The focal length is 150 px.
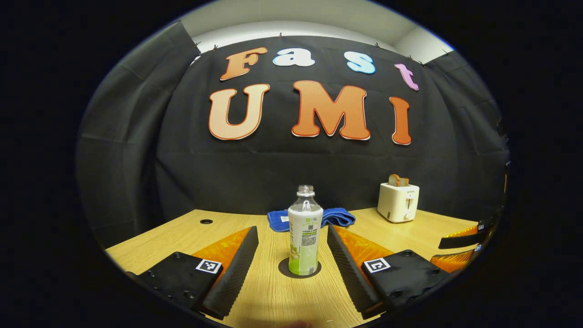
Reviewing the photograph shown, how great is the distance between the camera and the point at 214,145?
568 millimetres

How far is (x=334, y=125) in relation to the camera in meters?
0.57

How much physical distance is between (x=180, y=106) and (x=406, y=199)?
3.886 ft

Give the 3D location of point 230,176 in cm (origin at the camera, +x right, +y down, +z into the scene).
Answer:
(-25.9, 4.9, 57.7)

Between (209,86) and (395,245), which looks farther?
(209,86)

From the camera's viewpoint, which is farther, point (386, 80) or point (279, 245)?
point (386, 80)

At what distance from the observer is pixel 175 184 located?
0.56 m

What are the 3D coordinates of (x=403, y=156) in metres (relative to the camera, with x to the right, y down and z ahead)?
(0.586, -0.059, 0.595)

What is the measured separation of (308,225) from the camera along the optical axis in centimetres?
20.4

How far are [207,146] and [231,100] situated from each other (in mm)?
268

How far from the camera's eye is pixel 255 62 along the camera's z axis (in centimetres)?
60.3

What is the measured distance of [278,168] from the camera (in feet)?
1.92

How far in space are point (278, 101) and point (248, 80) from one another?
0.755ft

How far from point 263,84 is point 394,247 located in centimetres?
85.6

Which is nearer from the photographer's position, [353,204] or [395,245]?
[395,245]

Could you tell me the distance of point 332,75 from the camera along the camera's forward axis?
1.922 ft

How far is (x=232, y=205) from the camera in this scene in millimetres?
590

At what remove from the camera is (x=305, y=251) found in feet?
0.68

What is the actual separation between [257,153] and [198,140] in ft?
0.99

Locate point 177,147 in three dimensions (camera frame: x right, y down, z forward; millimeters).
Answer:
(-564, -109, 553)

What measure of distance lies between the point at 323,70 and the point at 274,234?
859 millimetres
